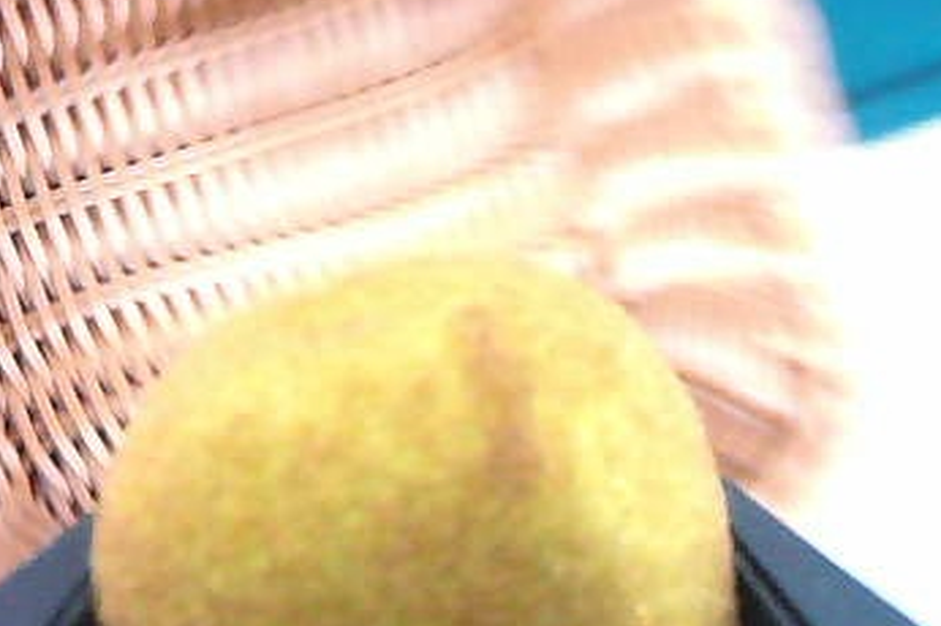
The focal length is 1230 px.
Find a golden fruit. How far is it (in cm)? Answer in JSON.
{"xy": [422, 575], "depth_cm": 8.5}
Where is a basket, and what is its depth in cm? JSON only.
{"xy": [221, 167], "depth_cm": 26.0}
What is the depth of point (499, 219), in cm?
26.8
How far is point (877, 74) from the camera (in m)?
0.283
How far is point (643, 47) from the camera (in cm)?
22.8
